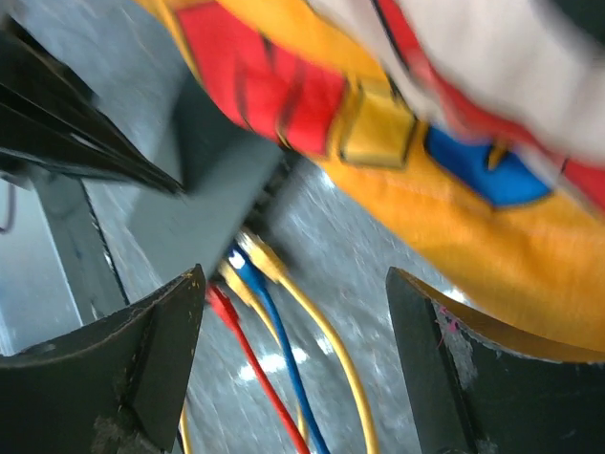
Operator: Please report the distance between the lens and the blurred plugs located at <243, 268>.
Robot: 252 mm.
Operator: Please report the distance between the lens and the surface at <228, 134>.
Robot: 234 mm.
Operator: Please report the distance between the lens and the switch located at <188, 212>.
Robot: 267 mm.
Operator: Please report the distance between the lens and the surface at <181, 370>.
Robot: 118 mm.
